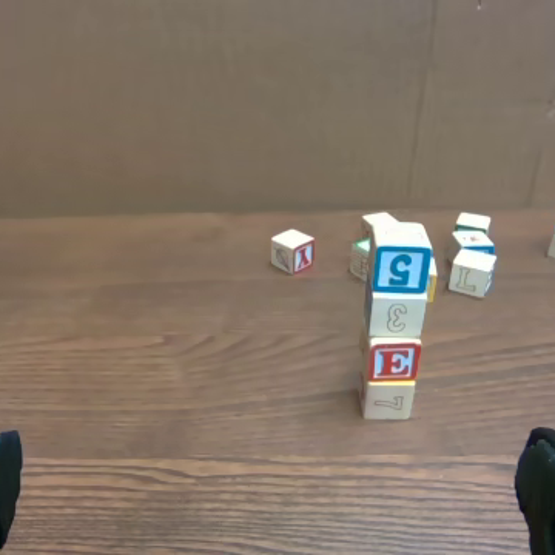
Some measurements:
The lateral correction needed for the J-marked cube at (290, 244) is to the right.
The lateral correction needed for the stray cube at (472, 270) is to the right.
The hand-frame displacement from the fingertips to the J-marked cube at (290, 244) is 3.7 cm right, 10.7 cm down and 36.8 cm forward.
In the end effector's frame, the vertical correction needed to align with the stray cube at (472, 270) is 11.0 cm down.
